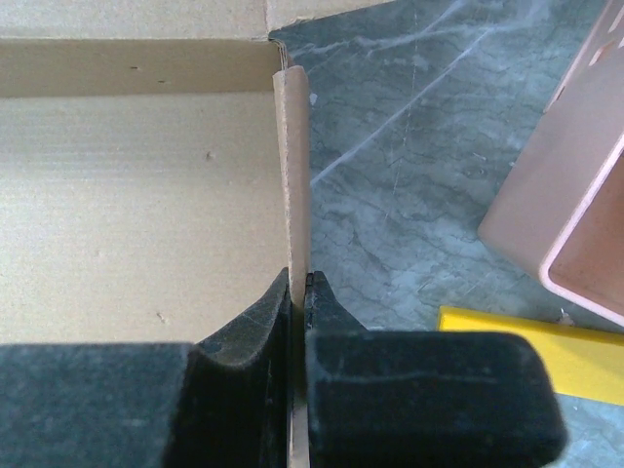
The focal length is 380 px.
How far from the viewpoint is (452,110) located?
0.182m

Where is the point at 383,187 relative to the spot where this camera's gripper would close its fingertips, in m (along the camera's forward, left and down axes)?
(0.043, -0.035, -0.039)

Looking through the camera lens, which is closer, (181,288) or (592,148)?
(592,148)

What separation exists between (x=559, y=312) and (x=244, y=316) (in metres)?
0.160

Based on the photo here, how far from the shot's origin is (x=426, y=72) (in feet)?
0.597

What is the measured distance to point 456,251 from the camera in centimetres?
18.9

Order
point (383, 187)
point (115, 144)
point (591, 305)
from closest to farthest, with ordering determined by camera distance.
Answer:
point (591, 305), point (115, 144), point (383, 187)

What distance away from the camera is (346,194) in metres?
0.197

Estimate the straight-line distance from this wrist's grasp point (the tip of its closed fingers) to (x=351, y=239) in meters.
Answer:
0.055

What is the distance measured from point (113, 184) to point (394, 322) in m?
0.151

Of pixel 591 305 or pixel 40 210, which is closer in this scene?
pixel 591 305

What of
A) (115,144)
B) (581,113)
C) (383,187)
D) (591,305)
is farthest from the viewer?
(383,187)

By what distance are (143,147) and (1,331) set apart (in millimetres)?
123

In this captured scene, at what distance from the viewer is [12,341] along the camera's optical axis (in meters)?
0.194

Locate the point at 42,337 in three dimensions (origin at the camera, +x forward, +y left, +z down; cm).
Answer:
(19.1, 14.0, 5.4)

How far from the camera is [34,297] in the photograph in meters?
0.186

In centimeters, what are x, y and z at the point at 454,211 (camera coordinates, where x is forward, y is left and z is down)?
(18.7, -6.6, -1.0)

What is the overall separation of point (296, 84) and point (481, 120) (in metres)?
0.116

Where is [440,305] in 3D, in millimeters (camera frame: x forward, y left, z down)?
(193, -61, 38)

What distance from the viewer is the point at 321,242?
0.202m

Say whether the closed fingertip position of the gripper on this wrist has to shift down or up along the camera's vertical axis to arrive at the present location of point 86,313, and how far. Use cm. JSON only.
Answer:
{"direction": "down", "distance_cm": 2.3}

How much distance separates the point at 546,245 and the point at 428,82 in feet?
0.360

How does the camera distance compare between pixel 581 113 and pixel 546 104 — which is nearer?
pixel 581 113

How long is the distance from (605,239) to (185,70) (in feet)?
0.641

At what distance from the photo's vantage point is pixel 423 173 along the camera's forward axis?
0.188 metres

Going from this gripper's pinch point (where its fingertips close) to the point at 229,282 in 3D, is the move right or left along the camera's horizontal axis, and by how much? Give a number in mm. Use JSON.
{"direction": "left", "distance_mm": 39}

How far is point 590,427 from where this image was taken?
18.5cm
